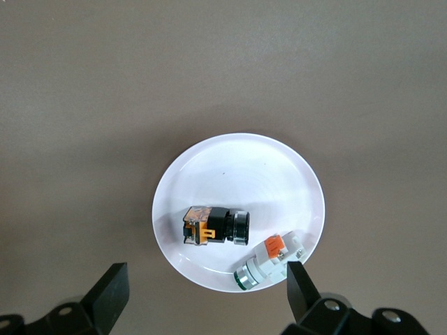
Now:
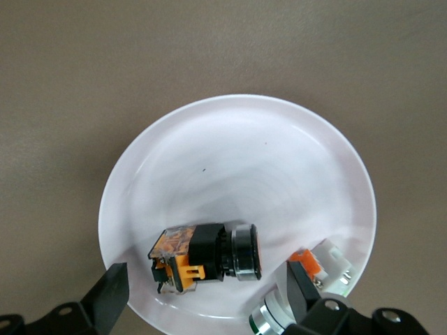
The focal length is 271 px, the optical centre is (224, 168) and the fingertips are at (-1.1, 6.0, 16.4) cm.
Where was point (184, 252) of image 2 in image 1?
[205, 220]
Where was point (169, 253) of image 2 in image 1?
[196, 219]
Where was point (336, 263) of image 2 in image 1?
[295, 245]
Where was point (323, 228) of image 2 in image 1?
[291, 223]
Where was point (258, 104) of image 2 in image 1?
[264, 140]
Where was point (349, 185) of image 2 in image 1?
[311, 200]
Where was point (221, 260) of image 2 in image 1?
[226, 229]
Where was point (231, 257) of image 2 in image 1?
[232, 228]
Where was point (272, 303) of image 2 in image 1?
[251, 264]
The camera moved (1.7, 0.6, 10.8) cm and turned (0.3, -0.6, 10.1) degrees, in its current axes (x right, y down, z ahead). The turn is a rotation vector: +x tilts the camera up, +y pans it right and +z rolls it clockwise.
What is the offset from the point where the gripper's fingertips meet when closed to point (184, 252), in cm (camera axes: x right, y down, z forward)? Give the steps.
Match in image 1: (205, 220)
Lens distortion: small
With the camera's turn undone = (205, 220) rotated by (-0.3, 0.6, -10.1) degrees = (217, 224)
Disparity in x = 217 - 184 = 33 px
Pixels from centre = 217 - 224 = -7 px
Depth = (focal length * move right - pixels from centre * move ahead) / disparity = (271 * 1.7 - (-7) * 10.8) / 33 = (460.7 - (-75.6)) / 33 = 536.3 / 33 = 16.3 cm
Right of the camera = (x - centre x) * depth / focal length = (184 - 224) * 16.3 / 271 = -2.4 cm
Down from the camera = (y - centre y) * depth / focal length = (252 - 168) * 16.3 / 271 = 5.1 cm
Offset = (right, down, depth) - fingertips = (-2.4, 5.1, 16.3) - (-1.1, 6.0, 16.4) = (-1.3, -0.9, -0.1) cm
Between the fingers? yes
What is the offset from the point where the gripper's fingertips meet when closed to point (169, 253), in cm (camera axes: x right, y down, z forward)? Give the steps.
Match in image 1: (196, 219)
Lens distortion: small
With the camera's turn undone = (196, 219) rotated by (-0.3, 0.6, -10.1) degrees = (208, 224)
Disparity in x = 208 - 169 = 39 px
Pixels from centre = 208 - 224 = -16 px
Depth = (focal length * move right - pixels from centre * move ahead) / disparity = (271 * 1.7 - (-16) * 10.8) / 39 = (460.7 - (-172.8)) / 39 = 633.5 / 39 = 16.2 cm
Right of the camera = (x - centre x) * depth / focal length = (169 - 224) * 16.2 / 271 = -3.3 cm
Down from the camera = (y - centre y) * depth / focal length = (253 - 168) * 16.2 / 271 = 5.1 cm
Offset = (right, down, depth) - fingertips = (-3.3, 5.1, 16.2) - (-1.1, 6.0, 16.4) = (-2.2, -0.9, -0.2) cm
Between the fingers? maybe
